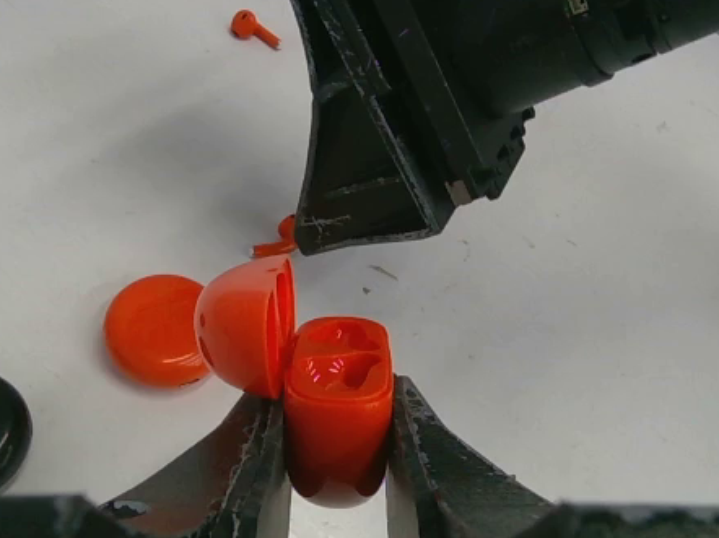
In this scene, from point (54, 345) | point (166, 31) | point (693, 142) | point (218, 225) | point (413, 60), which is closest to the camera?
point (413, 60)

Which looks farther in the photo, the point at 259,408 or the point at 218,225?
the point at 218,225

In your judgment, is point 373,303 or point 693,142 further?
point 693,142

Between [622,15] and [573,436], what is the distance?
19.3cm

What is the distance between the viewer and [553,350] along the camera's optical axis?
0.329 meters

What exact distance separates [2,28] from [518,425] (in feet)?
1.097

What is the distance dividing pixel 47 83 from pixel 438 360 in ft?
0.794

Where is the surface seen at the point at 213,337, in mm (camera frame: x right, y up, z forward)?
(-27, -13, 116)

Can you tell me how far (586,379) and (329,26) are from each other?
218mm

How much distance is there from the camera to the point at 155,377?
23.9 centimetres

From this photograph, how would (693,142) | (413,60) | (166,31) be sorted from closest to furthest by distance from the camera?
(413,60) < (166,31) < (693,142)

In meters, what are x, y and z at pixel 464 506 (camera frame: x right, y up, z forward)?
(0.012, -0.028, 0.074)

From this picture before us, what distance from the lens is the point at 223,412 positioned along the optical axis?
0.254m

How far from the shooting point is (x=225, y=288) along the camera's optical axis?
120 mm

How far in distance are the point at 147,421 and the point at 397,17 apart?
0.560 ft

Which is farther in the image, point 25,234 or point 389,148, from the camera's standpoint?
point 25,234

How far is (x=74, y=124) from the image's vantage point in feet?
1.041

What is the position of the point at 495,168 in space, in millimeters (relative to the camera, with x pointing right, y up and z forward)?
(46, 34, 218)

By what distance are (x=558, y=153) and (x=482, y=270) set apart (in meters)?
0.131

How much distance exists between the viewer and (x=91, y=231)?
28.4 centimetres

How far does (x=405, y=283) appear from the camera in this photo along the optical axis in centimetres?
32.4

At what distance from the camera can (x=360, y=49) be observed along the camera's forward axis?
0.205m

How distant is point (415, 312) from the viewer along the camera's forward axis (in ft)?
1.033
